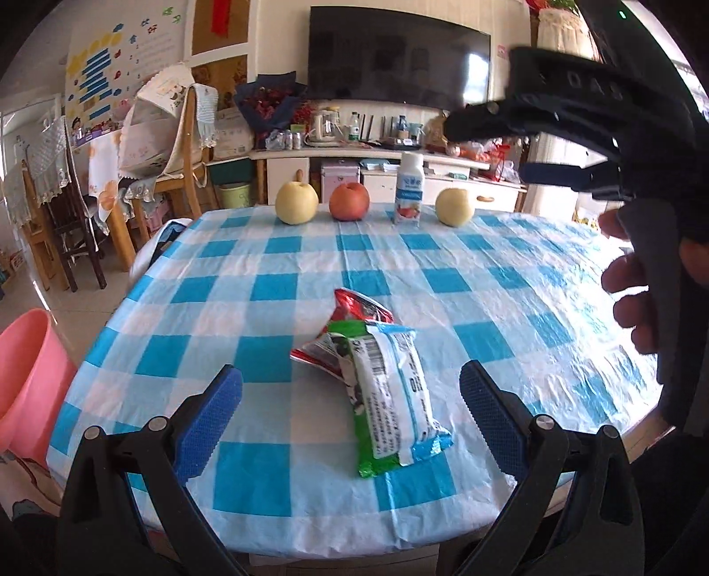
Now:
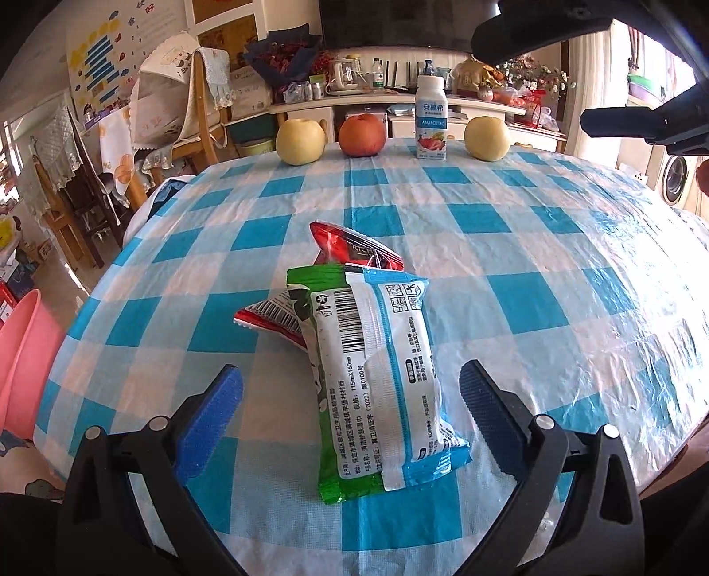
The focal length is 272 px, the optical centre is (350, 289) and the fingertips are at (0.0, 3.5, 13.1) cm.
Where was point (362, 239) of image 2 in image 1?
[368, 300]
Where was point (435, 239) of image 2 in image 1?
[414, 298]
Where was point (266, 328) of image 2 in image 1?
[313, 363]
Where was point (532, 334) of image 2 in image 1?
[487, 364]
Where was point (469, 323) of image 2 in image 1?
[443, 358]
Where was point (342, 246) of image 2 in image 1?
[356, 306]
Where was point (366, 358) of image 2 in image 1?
[387, 378]
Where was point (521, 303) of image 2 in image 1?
[479, 343]
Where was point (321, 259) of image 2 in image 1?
[337, 314]
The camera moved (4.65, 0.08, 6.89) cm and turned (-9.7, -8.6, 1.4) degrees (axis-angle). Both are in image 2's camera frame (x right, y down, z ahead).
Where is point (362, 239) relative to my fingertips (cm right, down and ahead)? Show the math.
Same point in image 1: (368, 300)
Lens distortion: small
Corrected for the turn = (368, 300) rotated by (9.7, 8.6, -1.4) degrees = (410, 252)
Disparity in x = 410 - 362 = 48 px
Pixels from centre = 410 - 350 = 60 px
Depth = (focal length × move right - pixels from centre × move ahead) / disparity = (272 × 4.65 - 60 × 6.89) / 48 = (1264.8 - 413.4) / 48 = 851.4 / 48 = 17.7 cm
Right of the camera = (x - centre x) × depth / focal length = (362 - 350) × 17.7 / 272 = 0.8 cm
Down from the camera = (y - centre y) × depth / focal length = (239 - 289) × 17.7 / 272 = -3.3 cm
Offset = (right, down, depth) - fingertips = (0.8, -3.3, 17.7) - (0.0, 3.5, 13.1) = (0.8, -6.8, 4.6) cm
Would closing now pinch that exact spot? no
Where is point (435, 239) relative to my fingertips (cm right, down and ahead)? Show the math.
Same point in image 1: (414, 298)
Lens distortion: too large to triangulate
Depth by eye ≈ 22.9 cm
Right of the camera ≈ 7.5 cm
Down from the camera ≈ -4.4 cm
Offset = (right, down, depth) - fingertips = (7.5, -4.4, 22.9) - (0.0, 3.5, 13.1) = (7.5, -7.9, 9.8) cm
Would closing now pinch that exact spot? no
